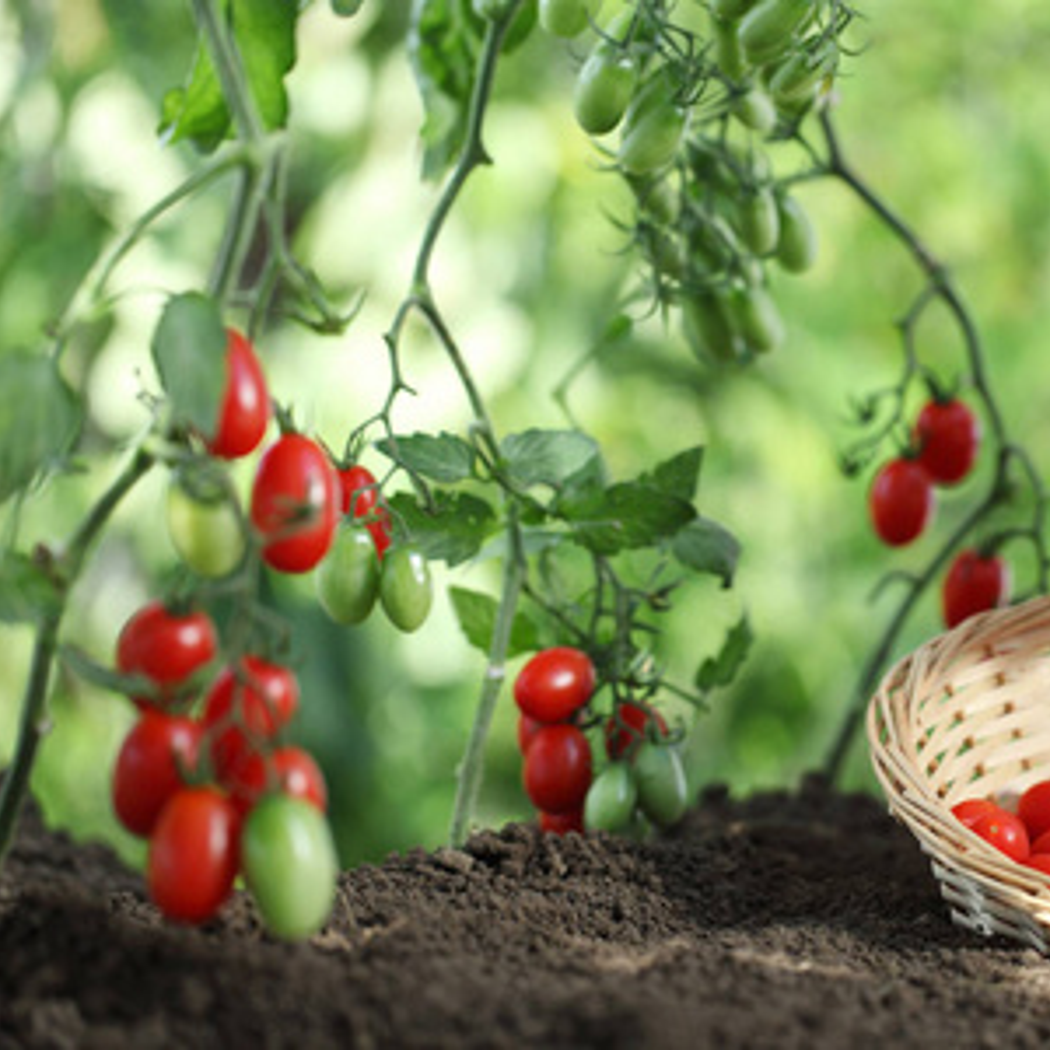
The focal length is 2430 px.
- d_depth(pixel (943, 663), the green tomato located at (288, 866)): 298 mm.
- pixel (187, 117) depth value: 834 mm.
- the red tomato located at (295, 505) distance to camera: 697 mm.
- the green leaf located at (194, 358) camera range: 662 mm.
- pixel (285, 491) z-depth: 699 mm.
